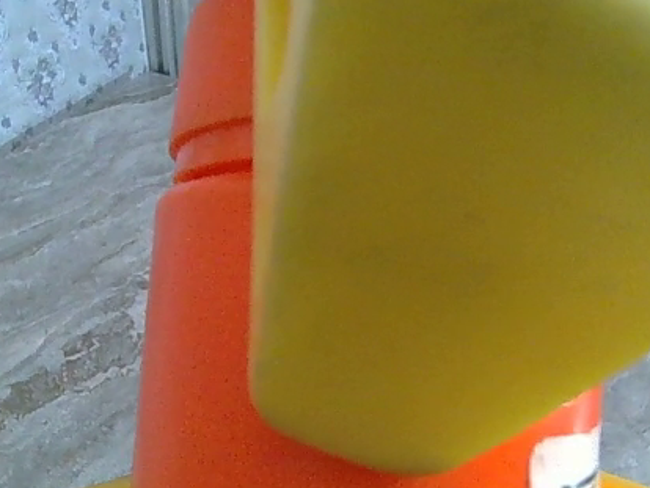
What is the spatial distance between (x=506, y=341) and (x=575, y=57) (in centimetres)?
1.7

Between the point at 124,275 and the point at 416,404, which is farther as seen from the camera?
the point at 124,275

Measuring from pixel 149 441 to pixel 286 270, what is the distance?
0.100 feet

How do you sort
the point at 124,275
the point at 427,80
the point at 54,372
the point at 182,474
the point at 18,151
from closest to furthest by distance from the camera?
1. the point at 427,80
2. the point at 182,474
3. the point at 54,372
4. the point at 124,275
5. the point at 18,151

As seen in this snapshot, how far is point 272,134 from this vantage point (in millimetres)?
38

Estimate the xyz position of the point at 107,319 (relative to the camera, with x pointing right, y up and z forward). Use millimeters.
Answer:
(-147, -51, 416)

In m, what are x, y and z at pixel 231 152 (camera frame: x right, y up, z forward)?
(-0.008, 0.008, 0.055)

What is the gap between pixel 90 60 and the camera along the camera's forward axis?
2.254ft

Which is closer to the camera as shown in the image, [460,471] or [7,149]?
[460,471]

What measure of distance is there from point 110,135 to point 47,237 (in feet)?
0.560

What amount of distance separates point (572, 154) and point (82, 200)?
54.3 centimetres

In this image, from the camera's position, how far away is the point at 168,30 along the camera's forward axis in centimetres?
77.1

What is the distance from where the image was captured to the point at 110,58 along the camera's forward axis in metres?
0.720

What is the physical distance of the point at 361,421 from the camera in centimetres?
4.3

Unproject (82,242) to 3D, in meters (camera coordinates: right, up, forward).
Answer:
(-0.189, 0.001, 0.480)

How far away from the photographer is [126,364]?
38.5cm

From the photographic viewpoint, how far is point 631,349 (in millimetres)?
36

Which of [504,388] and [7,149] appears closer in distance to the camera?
[504,388]

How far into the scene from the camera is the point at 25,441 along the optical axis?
336 millimetres

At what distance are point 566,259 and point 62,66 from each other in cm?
70.3

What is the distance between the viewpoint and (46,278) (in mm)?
443

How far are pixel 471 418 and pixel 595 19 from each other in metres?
0.026

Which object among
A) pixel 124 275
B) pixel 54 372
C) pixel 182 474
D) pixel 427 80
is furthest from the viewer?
pixel 124 275
